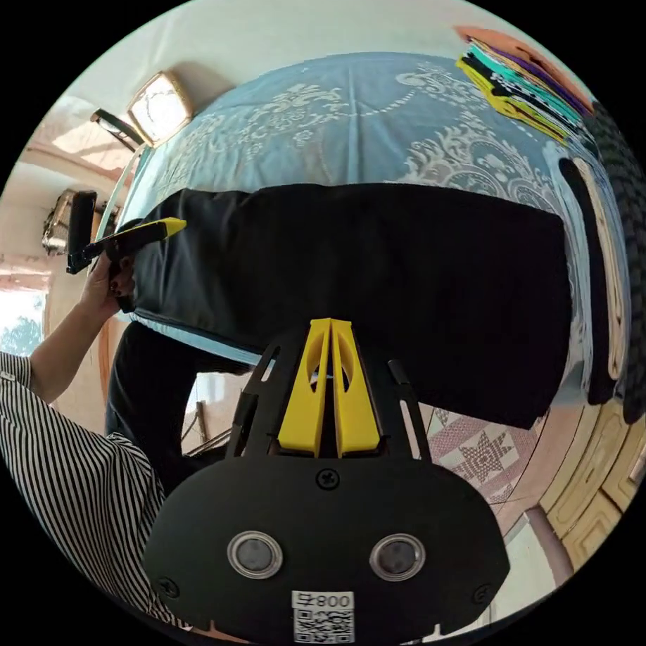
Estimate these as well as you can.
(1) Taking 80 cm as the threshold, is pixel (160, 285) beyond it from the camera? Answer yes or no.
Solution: No
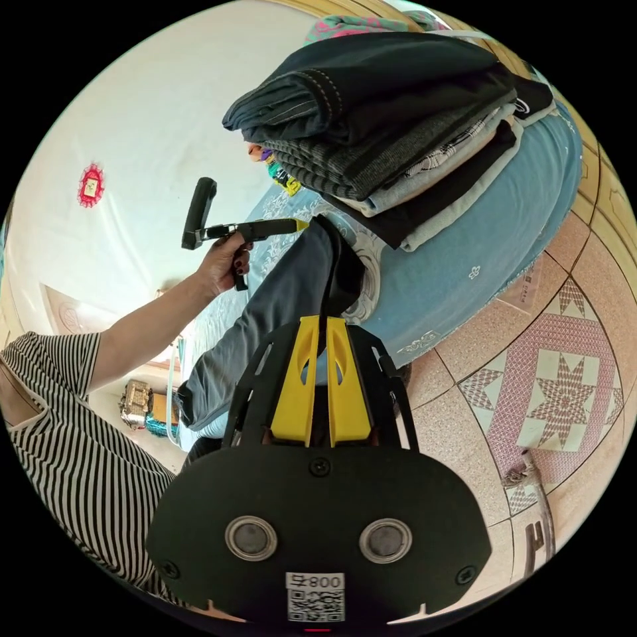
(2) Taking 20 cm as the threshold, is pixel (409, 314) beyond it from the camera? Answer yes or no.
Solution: Yes
